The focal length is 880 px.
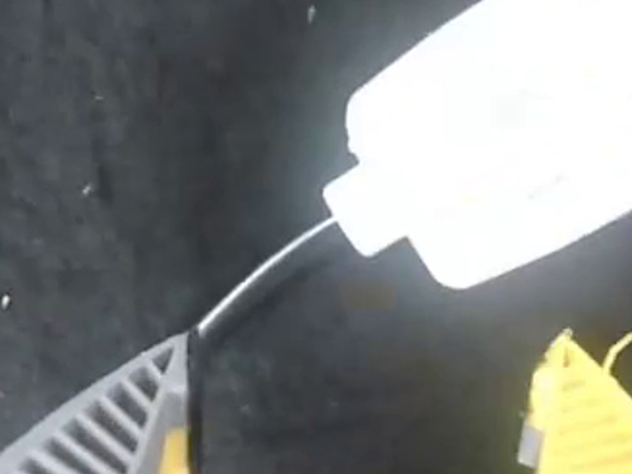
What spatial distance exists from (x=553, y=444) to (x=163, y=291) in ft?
0.20

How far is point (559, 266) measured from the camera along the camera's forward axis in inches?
5.48

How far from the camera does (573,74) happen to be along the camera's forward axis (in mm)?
108

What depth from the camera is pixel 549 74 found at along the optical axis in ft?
0.36

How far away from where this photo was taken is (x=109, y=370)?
0.452 ft

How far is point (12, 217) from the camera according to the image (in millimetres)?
130

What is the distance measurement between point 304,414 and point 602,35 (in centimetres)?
7.3

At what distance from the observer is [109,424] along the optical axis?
107 mm

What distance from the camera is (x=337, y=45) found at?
127 mm

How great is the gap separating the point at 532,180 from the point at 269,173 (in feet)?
0.13

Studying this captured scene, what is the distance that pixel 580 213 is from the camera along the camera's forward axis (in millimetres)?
115

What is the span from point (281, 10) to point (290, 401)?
6.1cm

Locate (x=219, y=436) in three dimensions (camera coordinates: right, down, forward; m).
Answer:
(-0.016, 0.032, 0.142)

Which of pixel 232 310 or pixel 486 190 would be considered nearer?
pixel 486 190

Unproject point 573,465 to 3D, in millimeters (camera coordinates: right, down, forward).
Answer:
(30, 27, 104)

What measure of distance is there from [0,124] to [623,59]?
0.08 metres

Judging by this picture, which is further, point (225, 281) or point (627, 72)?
point (225, 281)

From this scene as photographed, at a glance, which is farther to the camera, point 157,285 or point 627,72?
point 157,285

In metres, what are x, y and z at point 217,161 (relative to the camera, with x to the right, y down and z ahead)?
(-0.015, -0.011, 0.130)

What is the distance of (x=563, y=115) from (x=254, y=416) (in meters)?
0.07

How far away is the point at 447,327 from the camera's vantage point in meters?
0.14
